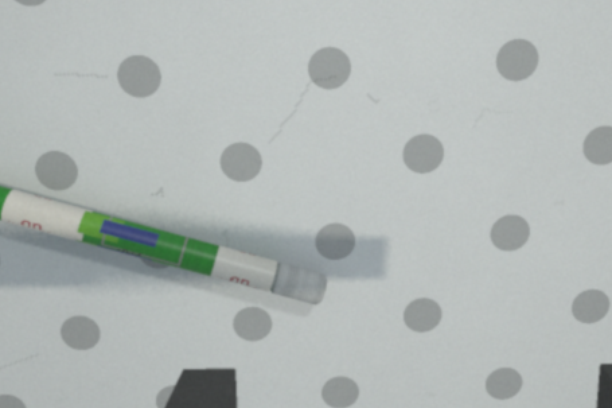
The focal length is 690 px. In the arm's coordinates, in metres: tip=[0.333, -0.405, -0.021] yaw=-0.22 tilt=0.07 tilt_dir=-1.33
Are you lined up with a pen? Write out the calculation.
Pen: pixel (59, 218)
Spot straight below the gripper: (379, 252)
Gap right in the picture ≈ -0.079 m
Gap up in the picture ≈ 0.016 m
Picture right, in the arm's axes = (cos(yaw), sin(yaw)) = (cos(-0.22), sin(-0.22)) = (0.976, -0.218)
Picture up, in the arm's axes = (-sin(yaw), cos(yaw)) = (0.218, 0.976)
Move = gap right * picture right + gap up * picture up = -0.079 * (0.976, -0.218) + 0.016 * (0.218, 0.976) = (-0.074, 0.033) m
Goal = tip + move = (0.333, -0.405) + (-0.074, 0.033) = (0.259, -0.372) m
Length of the move = sqrt((-0.074)^2 + 0.033^2) = 0.081 m
Lined up (within 0.02 m)? 0.081 >= 0.02, so no
